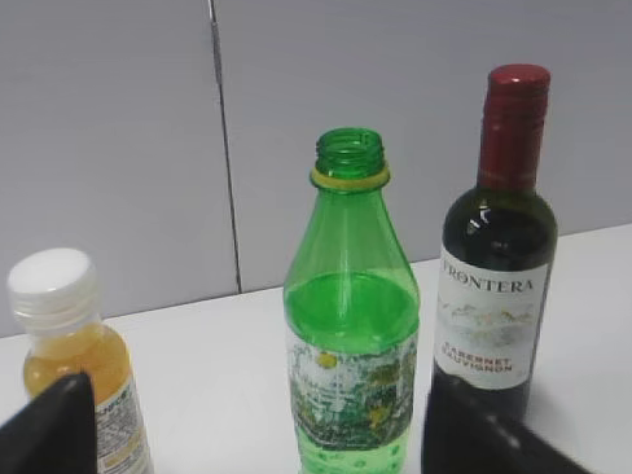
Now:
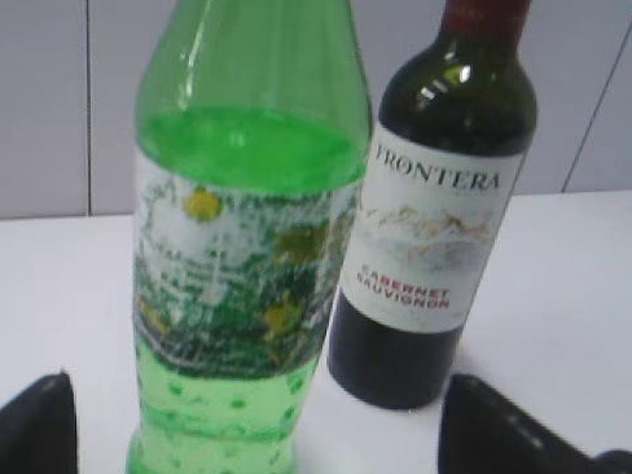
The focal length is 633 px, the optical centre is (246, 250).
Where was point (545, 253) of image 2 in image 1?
[622, 288]
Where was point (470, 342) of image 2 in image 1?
[541, 381]
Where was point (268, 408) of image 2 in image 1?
[379, 465]
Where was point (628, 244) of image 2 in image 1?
out of view
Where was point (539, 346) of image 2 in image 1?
[607, 380]
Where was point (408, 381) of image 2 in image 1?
hidden
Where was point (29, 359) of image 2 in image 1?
[218, 423]
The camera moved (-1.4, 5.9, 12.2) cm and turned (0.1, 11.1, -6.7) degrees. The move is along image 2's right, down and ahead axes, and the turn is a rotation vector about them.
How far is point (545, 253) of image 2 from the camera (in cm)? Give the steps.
Same point in image 1: (622, 288)
Lens distortion: small
With the camera's turn undone = (622, 288) rotated by (-0.1, -11.1, 6.7) degrees = (466, 319)
Shift in x = 466 - 545 = -79 px
Pixels from centre = 466 - 246 = 220 px
Depth = (focal length · move right - pixels from centre · move ahead) / shift = (633 · (-1.4) - 220 · 12.2) / (-79) = (-886.2 - 2684) / (-79) = -3570.2 / (-79) = 45.2 cm
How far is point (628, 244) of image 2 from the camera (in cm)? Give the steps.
Same point in image 1: out of view, so can't triangulate
Estimated depth ≈ 48.2 cm
